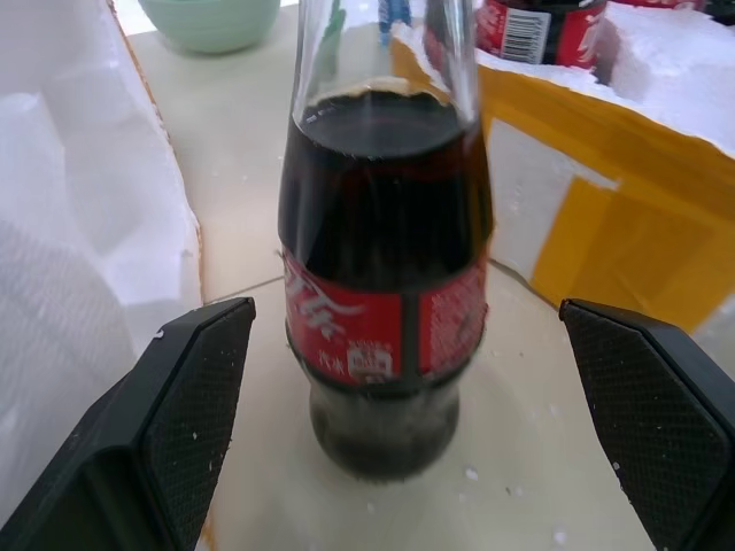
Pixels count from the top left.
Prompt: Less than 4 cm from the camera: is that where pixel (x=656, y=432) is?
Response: no

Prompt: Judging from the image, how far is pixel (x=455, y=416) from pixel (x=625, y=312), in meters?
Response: Measured in 3D, the distance from pixel (x=455, y=416) to pixel (x=625, y=312) is 0.101 m.

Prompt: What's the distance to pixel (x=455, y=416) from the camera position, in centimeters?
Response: The distance from the camera to pixel (x=455, y=416) is 17.4 cm.

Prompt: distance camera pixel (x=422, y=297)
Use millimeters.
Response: Looking through the camera, pixel (x=422, y=297) is about 102 mm away.

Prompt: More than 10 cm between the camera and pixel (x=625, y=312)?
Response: no

